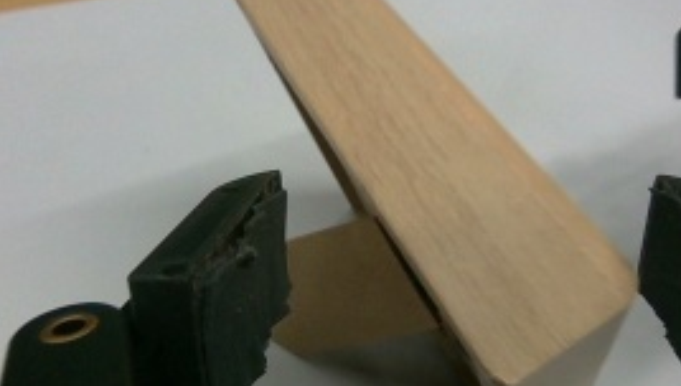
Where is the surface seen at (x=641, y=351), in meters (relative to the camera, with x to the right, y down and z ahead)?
(0.118, 0.063, 0.203)

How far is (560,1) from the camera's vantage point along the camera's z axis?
389mm

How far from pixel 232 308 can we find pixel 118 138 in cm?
20.7

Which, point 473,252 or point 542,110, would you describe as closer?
point 473,252

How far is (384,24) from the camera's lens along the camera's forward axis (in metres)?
0.126

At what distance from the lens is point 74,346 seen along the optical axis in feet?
0.217

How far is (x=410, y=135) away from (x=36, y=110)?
22.5cm

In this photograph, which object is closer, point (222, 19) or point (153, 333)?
point (153, 333)

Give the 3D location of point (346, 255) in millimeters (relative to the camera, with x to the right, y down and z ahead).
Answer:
(2, 17, 154)

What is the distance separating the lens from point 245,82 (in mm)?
296

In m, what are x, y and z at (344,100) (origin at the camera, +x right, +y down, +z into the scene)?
(0.001, -0.019, 0.115)

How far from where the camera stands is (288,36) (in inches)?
5.10

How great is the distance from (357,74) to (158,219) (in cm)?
14.2

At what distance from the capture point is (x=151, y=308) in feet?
0.228

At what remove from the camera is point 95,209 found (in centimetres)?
23.5

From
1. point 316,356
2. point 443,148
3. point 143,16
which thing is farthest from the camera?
point 143,16

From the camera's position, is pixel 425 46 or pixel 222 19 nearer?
pixel 425 46

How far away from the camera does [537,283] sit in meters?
0.085

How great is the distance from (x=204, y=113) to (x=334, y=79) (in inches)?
6.77

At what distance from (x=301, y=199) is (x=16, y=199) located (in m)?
0.111

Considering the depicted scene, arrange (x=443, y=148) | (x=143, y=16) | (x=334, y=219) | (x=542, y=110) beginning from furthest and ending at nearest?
(x=143, y=16) > (x=542, y=110) > (x=334, y=219) > (x=443, y=148)

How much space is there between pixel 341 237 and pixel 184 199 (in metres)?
0.110

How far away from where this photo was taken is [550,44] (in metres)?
0.349
